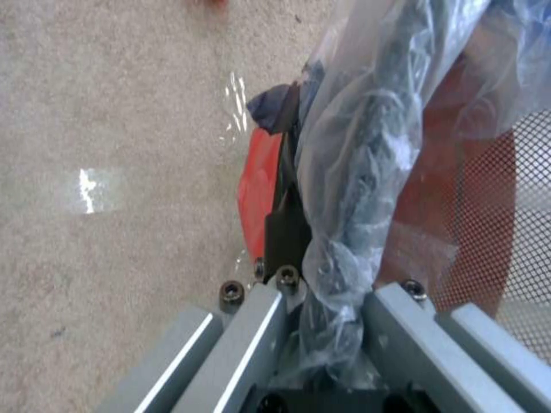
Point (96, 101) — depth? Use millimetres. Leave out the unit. 357
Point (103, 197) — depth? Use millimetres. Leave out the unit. 360
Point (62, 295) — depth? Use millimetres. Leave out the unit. 345
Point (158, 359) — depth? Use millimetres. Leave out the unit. 73
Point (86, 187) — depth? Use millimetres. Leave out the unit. 354
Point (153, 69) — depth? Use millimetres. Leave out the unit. 381
